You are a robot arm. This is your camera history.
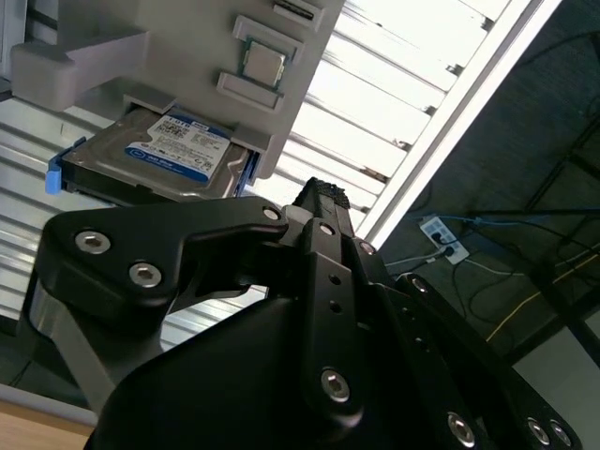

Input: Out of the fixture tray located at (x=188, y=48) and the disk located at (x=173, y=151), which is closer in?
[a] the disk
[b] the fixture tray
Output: a
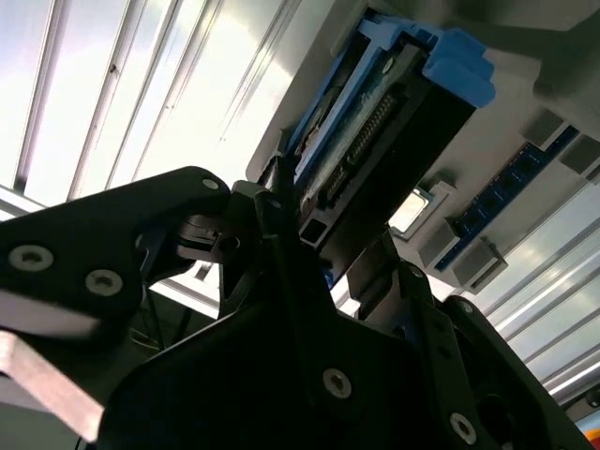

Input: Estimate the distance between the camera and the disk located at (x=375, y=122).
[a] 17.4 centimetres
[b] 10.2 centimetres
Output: b
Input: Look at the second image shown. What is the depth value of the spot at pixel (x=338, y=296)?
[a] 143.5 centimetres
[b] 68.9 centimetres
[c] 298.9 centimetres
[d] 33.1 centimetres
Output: d
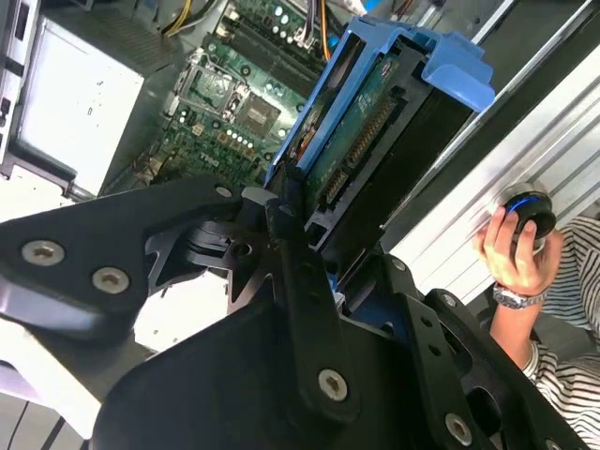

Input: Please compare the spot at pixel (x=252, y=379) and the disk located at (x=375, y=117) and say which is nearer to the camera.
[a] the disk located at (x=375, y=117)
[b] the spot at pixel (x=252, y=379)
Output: b
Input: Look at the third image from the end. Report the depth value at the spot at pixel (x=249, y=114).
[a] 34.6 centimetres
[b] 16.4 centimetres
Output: a
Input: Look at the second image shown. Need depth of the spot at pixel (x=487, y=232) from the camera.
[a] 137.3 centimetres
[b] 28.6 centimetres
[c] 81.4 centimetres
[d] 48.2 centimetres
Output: b
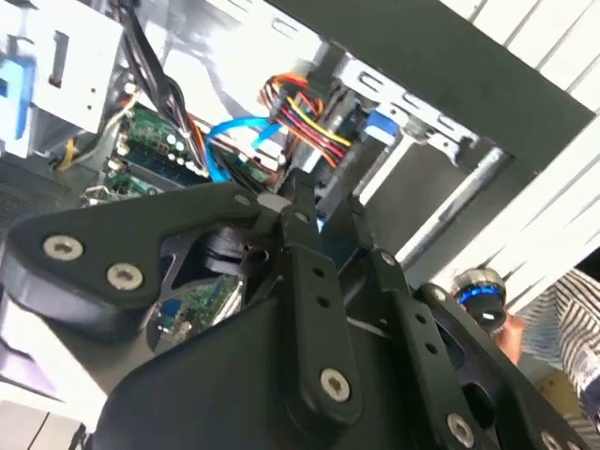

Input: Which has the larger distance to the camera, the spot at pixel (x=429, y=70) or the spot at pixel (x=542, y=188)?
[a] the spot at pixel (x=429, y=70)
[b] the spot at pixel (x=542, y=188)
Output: b
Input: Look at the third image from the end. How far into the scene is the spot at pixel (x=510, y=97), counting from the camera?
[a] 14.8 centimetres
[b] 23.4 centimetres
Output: b
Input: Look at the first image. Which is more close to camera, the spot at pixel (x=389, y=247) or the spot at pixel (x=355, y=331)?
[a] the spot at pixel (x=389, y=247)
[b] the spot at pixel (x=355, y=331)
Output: b
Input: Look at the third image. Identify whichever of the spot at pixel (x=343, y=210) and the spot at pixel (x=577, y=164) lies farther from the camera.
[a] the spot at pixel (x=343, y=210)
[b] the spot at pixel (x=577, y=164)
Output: b
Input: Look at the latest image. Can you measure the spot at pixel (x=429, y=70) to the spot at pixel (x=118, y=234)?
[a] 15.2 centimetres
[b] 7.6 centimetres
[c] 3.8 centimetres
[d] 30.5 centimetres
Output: a
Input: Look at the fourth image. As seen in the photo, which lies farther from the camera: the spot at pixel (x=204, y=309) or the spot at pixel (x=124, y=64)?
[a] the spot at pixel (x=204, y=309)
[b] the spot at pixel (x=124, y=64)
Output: a
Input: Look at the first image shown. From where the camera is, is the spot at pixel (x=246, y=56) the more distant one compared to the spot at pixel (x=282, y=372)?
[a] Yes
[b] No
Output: a
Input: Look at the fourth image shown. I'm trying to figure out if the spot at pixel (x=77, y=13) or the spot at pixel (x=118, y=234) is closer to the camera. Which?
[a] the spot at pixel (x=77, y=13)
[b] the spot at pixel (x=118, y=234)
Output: b
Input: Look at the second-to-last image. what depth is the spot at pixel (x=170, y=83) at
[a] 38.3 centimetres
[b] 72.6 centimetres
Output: a
